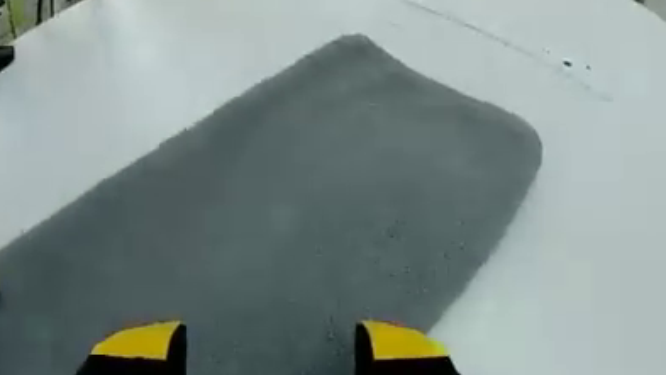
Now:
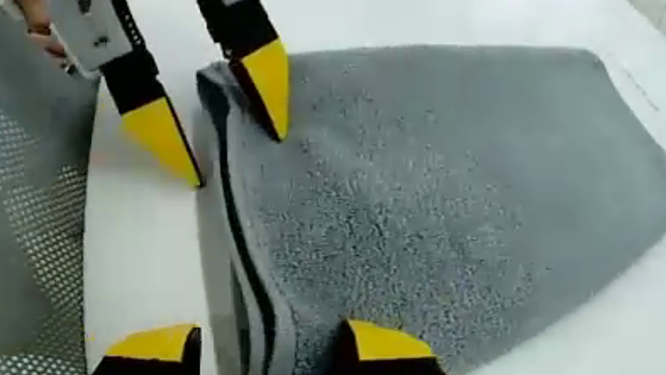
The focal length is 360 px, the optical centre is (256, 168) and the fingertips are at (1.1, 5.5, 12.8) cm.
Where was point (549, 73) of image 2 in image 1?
[300, 97]
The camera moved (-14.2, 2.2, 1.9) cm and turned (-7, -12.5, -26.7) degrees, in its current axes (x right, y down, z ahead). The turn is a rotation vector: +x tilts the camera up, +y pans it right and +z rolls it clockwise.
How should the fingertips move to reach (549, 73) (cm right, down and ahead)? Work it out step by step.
In image 1: (300, 97)
Lens distortion: too large to triangulate
Depth by eye ~ 20.3 cm
Right of the camera ~ 22.8 cm
Down from the camera ~ -7.4 cm
From the fingertips = (right, down, depth) - fingertips = (22.8, -7.4, 20.3) - (1.1, 5.5, 12.8) = (21.7, -12.9, 7.5) cm
Between the fingers? no
